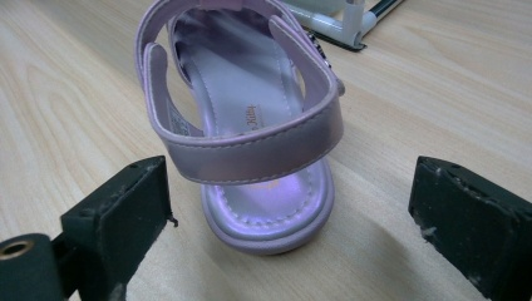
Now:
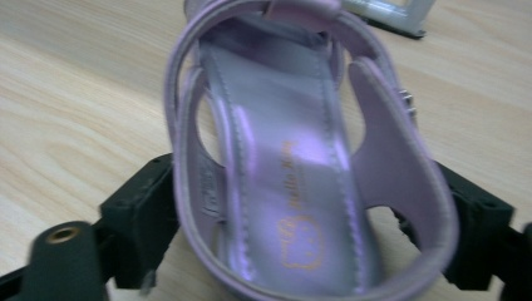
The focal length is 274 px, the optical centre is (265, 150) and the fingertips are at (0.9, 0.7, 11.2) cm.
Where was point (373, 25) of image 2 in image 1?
[319, 38]
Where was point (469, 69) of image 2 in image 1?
[394, 82]
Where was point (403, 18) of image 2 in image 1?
[339, 30]
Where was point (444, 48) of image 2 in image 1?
[380, 61]
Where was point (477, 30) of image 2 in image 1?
[428, 49]
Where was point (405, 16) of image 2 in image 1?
[341, 29]
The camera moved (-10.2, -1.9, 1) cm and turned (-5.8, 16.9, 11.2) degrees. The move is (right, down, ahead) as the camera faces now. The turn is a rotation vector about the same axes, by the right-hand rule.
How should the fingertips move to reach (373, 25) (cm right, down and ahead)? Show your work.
Match in image 1: (319, 38)
Lens distortion: small
Corrected for the turn = (319, 38) rotated by (5.8, -16.9, -11.2) degrees = (212, 4)
Parallax in x = 212 − 373 = -161 px
Pixels from centre = 212 − 265 = -53 px
Depth = (focal length × move right − pixels from centre × move ahead) ÷ parallax = (274 × (-10.2) − (-53) × 1) ÷ (-161) = (-2794.8 − (-53)) ÷ (-161) = -2741.8 ÷ (-161) = 17.0 cm
Right of the camera = (x − centre x) × depth ÷ focal length = (373 − 265) × 17.0 ÷ 274 = 6.7 cm
Down from the camera = (y − centre y) × depth ÷ focal length = (25 − 150) × 17.0 ÷ 274 = -7.8 cm
From the fingertips = (right, down, depth) − fingertips = (6.7, -7.8, 17.0) − (0.9, 0.7, 11.2) = (5.8, -8.5, 5.8) cm
Between the fingers? no
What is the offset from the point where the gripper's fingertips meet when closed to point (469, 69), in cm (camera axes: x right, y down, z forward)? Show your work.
Match in image 1: (394, 82)
Lens distortion: small
Corrected for the turn = (394, 82) rotated by (5.8, -16.9, -11.2) degrees = (291, 43)
Parallax in x = 291 − 469 = -178 px
Pixels from centre = 291 − 265 = 26 px
Depth = (focal length × move right − pixels from centre × move ahead) ÷ parallax = (274 × (-10.2) − 26 × 1) ÷ (-178) = (-2794.8 − 26) ÷ (-178) = -2820.8 ÷ (-178) = 15.8 cm
Right of the camera = (x − centre x) × depth ÷ focal length = (469 − 265) × 15.8 ÷ 274 = 11.8 cm
Down from the camera = (y − centre y) × depth ÷ focal length = (69 − 150) × 15.8 ÷ 274 = -4.7 cm
From the fingertips = (right, down, depth) − fingertips = (11.8, -4.7, 15.8) − (0.9, 0.7, 11.2) = (10.9, -5.4, 4.6) cm
Between the fingers? no
